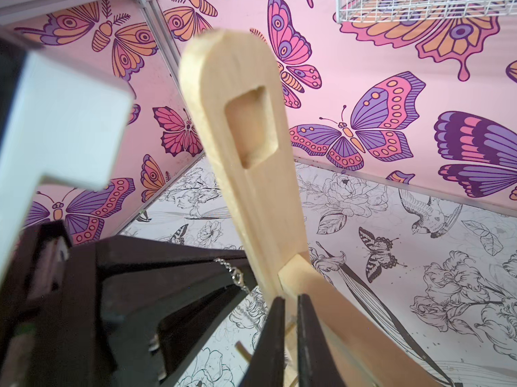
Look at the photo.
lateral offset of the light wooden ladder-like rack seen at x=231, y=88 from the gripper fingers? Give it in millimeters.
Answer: 15 mm to the left.
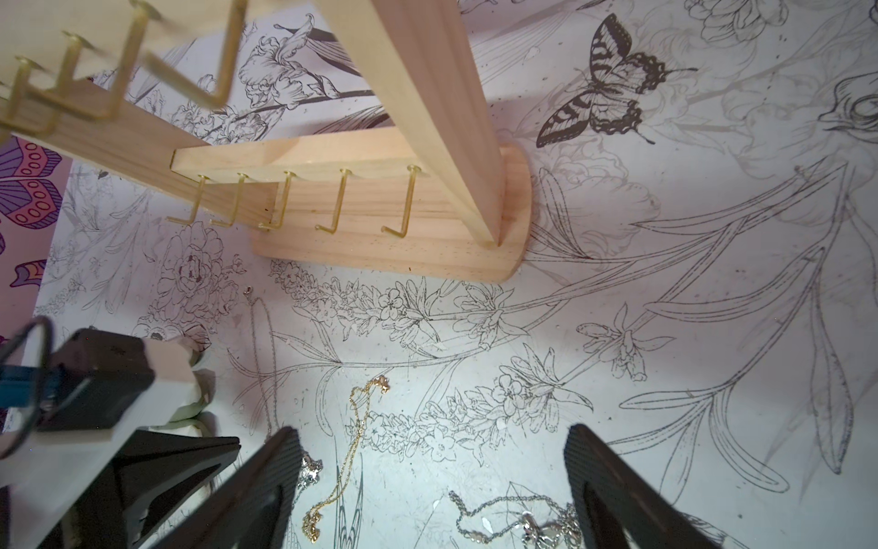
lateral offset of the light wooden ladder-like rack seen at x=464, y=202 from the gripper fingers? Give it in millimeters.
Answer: 14 mm to the right.
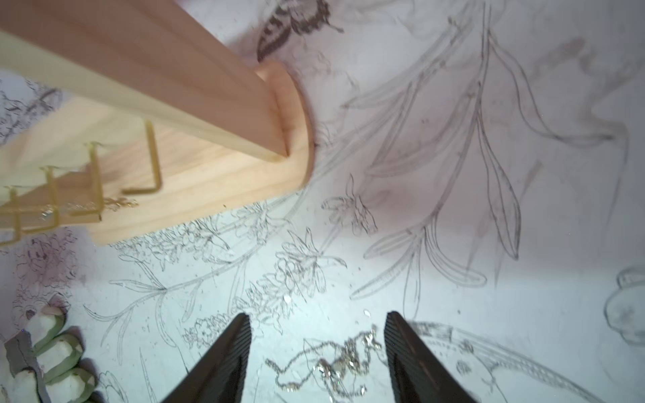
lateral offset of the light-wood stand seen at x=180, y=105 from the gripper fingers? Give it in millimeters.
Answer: 48 mm to the left.
